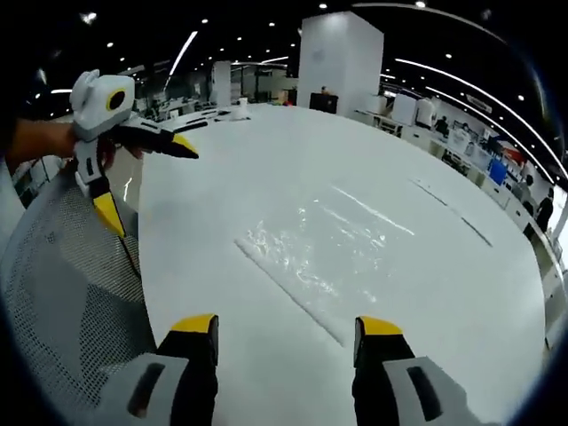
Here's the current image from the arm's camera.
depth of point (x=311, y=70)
Roughly 2064 mm
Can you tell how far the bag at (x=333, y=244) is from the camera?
Roughly 225 mm
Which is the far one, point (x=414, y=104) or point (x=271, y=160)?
Point (x=414, y=104)
